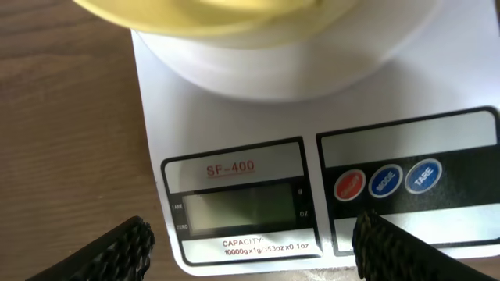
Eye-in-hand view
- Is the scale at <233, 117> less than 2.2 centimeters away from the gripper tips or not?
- Nope.
